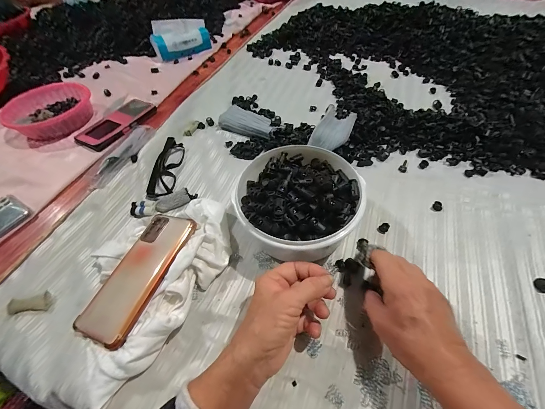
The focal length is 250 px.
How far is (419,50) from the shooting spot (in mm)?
602

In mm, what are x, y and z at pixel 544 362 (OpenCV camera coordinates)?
(269, 156, 246)

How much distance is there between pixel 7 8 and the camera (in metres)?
1.10

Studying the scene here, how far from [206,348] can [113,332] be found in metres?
0.10

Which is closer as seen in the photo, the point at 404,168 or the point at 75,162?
the point at 404,168

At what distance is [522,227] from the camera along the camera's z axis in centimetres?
33.5

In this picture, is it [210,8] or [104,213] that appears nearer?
[104,213]

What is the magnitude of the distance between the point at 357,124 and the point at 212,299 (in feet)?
1.24

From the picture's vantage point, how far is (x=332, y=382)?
253 millimetres

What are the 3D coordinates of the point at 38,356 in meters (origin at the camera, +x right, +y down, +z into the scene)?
(-0.268, 0.174, 0.284)

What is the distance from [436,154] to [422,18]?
0.43 m

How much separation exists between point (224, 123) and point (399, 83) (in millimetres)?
410

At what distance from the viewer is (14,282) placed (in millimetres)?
336

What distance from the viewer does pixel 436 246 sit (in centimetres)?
33.3

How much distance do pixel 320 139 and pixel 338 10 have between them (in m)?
0.62

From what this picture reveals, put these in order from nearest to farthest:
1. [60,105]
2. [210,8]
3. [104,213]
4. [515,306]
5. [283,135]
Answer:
[515,306], [104,213], [283,135], [60,105], [210,8]

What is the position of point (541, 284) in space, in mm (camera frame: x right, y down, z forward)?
(309, 92, 286)

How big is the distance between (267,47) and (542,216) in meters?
0.73

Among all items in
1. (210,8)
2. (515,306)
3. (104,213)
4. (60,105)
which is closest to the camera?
(515,306)

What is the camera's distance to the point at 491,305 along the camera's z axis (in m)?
0.29

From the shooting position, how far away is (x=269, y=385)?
252 millimetres

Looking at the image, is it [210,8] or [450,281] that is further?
[210,8]

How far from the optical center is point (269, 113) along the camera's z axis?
1.720 feet
